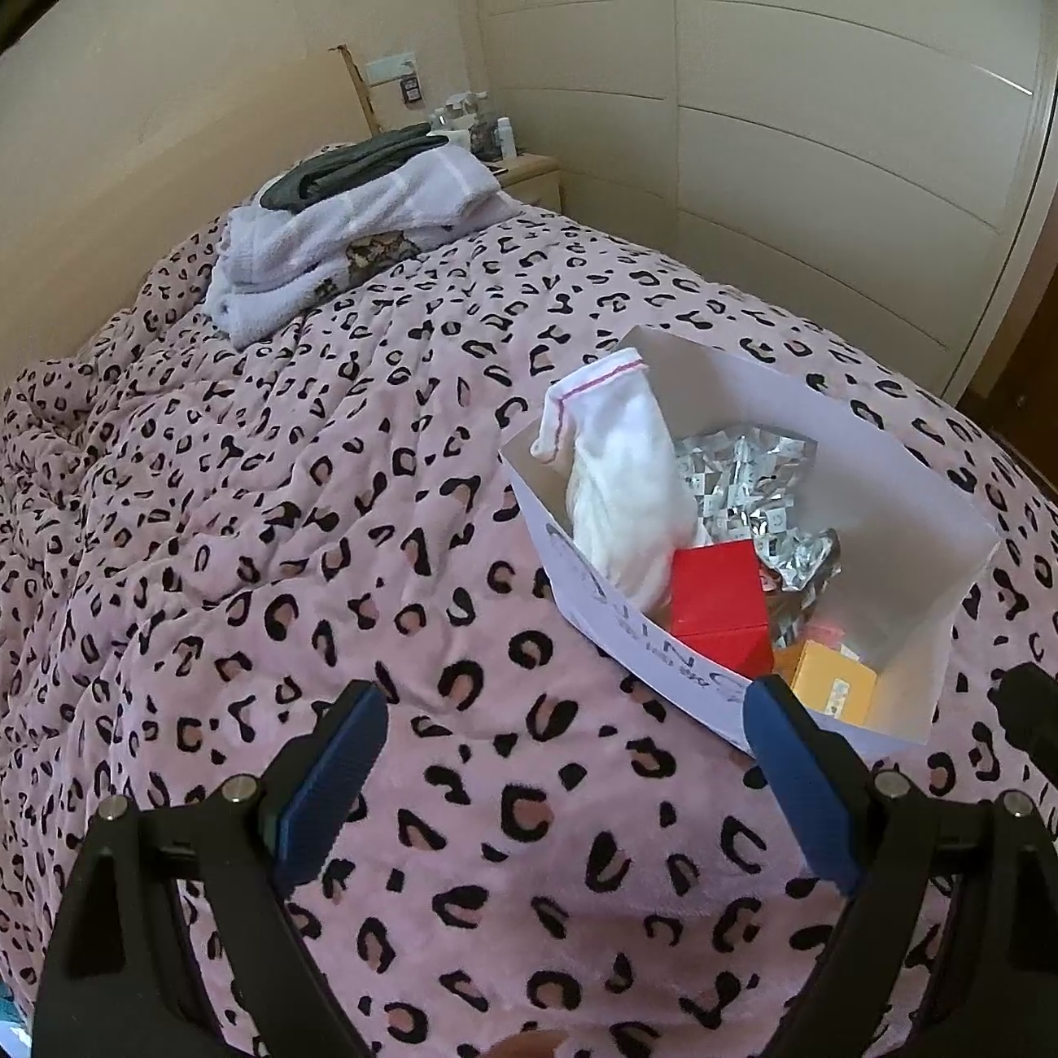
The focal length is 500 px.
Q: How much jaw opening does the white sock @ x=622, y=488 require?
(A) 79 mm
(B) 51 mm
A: B
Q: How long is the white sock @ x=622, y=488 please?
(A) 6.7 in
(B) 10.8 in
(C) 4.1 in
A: C
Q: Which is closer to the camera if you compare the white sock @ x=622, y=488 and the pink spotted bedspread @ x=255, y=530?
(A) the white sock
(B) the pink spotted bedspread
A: A
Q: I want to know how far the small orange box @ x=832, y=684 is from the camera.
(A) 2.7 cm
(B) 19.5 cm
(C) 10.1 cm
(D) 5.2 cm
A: B
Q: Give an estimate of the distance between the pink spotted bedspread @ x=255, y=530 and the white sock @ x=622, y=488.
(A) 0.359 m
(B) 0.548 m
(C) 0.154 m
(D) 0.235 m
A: A
